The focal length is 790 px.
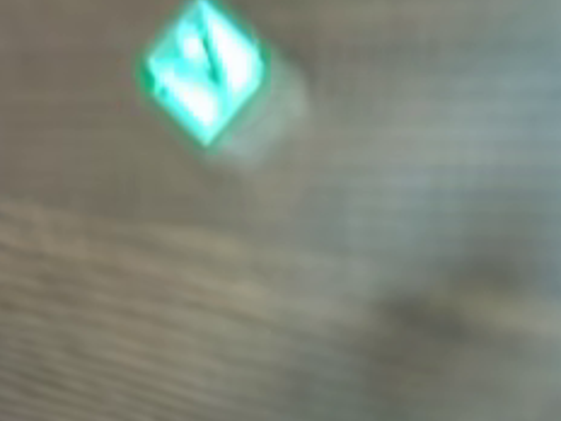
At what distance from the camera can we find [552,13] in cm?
21.1

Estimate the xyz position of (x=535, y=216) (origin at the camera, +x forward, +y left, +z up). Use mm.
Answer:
(209, -71, -2)

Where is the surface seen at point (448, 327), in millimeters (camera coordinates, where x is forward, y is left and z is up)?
(215, -47, -33)

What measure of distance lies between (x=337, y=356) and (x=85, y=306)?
0.262 feet

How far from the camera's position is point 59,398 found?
252 millimetres

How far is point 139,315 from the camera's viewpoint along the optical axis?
245mm

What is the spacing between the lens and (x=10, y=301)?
0.259 m

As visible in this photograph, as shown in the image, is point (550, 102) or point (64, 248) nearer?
point (550, 102)

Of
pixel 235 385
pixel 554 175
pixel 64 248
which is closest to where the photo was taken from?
pixel 554 175

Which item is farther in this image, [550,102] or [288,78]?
[288,78]

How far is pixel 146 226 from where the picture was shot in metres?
0.247

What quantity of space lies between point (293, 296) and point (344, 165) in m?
0.041

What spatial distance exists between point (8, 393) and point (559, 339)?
169 mm

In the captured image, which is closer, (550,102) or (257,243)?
(550,102)

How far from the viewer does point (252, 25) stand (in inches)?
9.43

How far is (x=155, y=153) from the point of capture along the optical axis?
0.810ft

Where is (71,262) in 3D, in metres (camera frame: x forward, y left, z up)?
(0.254, 0.062, -0.016)

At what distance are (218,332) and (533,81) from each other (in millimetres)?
116

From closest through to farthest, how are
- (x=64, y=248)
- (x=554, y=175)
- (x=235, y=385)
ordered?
(x=554, y=175)
(x=235, y=385)
(x=64, y=248)

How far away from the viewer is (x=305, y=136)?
0.762 ft

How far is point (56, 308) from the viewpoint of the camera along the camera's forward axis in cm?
25.4

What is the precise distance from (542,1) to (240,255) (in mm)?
113

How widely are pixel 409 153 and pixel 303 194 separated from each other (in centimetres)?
3.3
